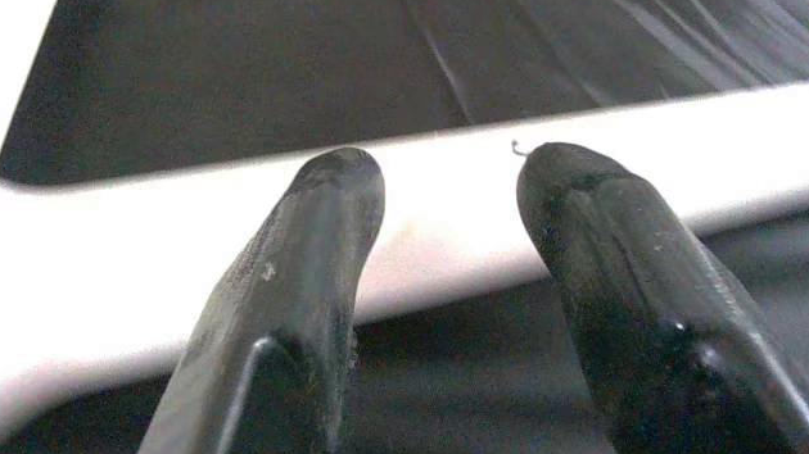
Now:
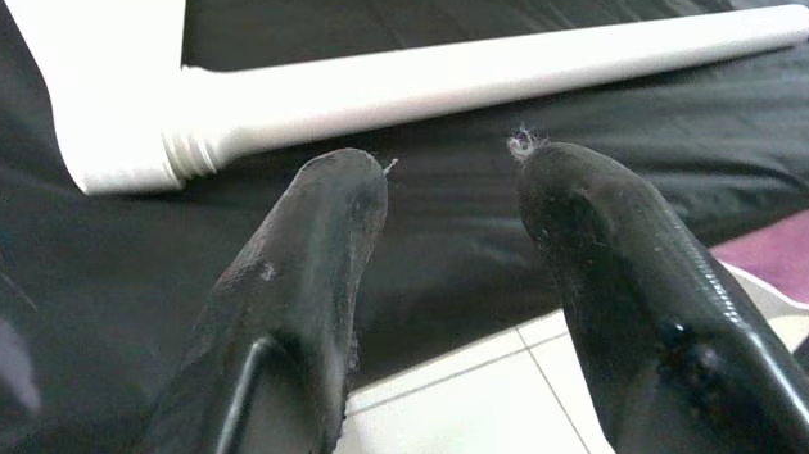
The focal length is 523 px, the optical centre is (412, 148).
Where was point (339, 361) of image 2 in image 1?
on the gripper
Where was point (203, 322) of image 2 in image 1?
on the gripper
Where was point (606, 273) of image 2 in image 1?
on the gripper
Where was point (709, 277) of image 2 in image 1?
on the gripper
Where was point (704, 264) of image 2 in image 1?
on the gripper
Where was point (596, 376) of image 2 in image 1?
on the gripper
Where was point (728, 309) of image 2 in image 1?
on the gripper
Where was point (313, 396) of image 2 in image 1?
on the gripper
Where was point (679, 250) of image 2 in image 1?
on the gripper
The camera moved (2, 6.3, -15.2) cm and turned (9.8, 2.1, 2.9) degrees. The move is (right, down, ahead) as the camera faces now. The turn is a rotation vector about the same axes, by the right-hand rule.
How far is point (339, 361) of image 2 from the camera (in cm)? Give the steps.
Same point in image 1: it moves with the camera, so can't triangulate
Depth by eye ≈ 6.7 cm
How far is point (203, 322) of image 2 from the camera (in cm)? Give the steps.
Same point in image 1: it moves with the camera, so can't triangulate
Depth by eye ≈ 6.0 cm
